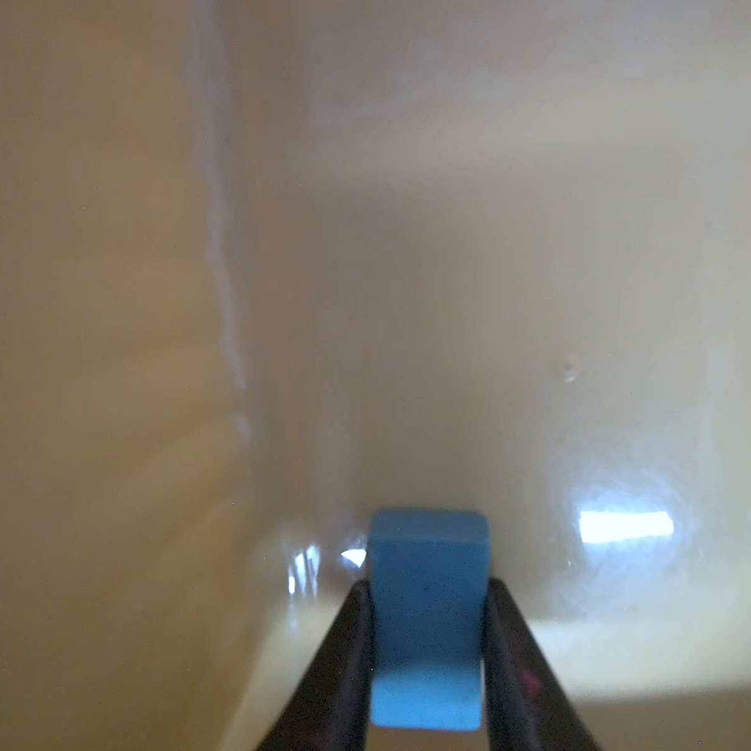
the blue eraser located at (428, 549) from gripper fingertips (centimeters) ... 2
